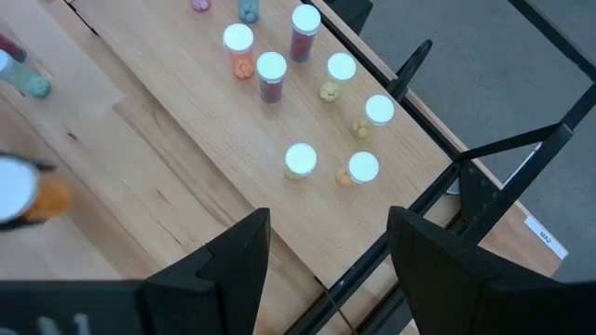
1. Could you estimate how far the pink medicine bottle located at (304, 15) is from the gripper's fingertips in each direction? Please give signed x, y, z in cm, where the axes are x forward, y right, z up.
(16.7, -0.8, 15.9)
